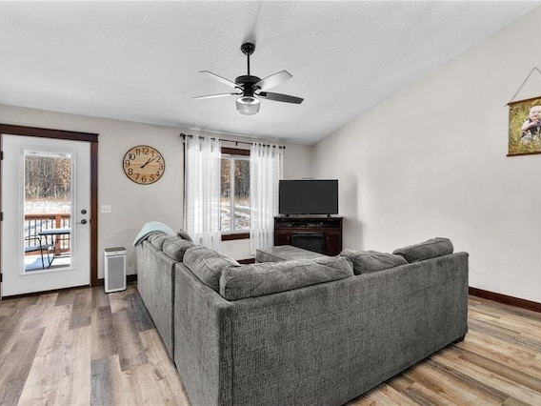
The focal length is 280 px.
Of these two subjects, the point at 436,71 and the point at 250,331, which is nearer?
the point at 250,331

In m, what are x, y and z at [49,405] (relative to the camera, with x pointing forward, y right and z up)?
(1.69, -1.33, -1.21)

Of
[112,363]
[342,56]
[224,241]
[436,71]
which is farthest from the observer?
[224,241]

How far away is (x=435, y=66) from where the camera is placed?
3856mm

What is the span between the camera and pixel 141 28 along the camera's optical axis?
7.94 feet

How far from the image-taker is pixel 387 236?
4619 mm

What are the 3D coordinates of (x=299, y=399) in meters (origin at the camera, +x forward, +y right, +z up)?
(1.46, 0.15, -1.02)

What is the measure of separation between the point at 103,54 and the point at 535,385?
171 inches

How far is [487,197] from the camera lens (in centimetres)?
347

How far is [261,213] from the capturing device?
17.6ft

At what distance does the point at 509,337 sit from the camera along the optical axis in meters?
2.50

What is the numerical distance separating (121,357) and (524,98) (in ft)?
15.7

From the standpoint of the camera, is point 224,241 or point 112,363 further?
point 224,241

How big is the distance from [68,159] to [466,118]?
17.2 ft

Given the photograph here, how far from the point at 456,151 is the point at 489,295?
6.11ft

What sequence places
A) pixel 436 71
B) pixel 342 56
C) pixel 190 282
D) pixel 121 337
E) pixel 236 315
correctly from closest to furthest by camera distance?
1. pixel 236 315
2. pixel 190 282
3. pixel 121 337
4. pixel 342 56
5. pixel 436 71

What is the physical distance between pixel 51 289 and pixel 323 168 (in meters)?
4.92

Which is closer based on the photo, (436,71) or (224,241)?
(436,71)

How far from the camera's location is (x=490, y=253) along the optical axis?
3447 mm

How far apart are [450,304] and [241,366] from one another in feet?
6.01

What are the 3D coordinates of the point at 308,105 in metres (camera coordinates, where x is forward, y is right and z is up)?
(4.27, 0.57, 1.48)

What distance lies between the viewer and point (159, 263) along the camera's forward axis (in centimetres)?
239

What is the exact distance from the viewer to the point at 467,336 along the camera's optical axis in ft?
8.25
